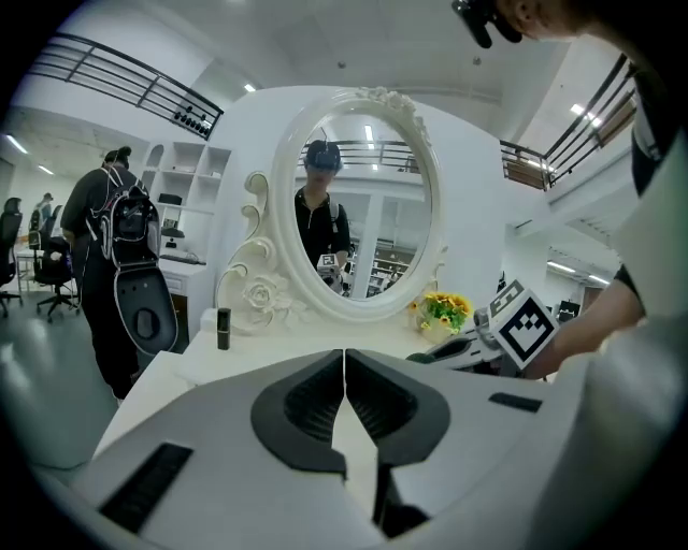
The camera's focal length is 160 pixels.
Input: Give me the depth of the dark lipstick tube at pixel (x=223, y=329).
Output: The dark lipstick tube at pixel (x=223, y=329) sits about 23.0 cm away.
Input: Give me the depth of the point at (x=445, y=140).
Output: The point at (x=445, y=140) sits about 72.4 cm away.
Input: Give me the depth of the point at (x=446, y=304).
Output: The point at (x=446, y=304) sits about 43.6 cm away.
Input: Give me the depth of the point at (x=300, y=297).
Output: The point at (x=300, y=297) sits about 33.5 cm away.
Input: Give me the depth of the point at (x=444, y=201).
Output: The point at (x=444, y=201) sits about 47.9 cm away.
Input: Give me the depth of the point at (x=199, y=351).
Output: The point at (x=199, y=351) sits about 20.3 cm away.
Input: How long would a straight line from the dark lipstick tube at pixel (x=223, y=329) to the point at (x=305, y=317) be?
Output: Just about 16.9 cm.
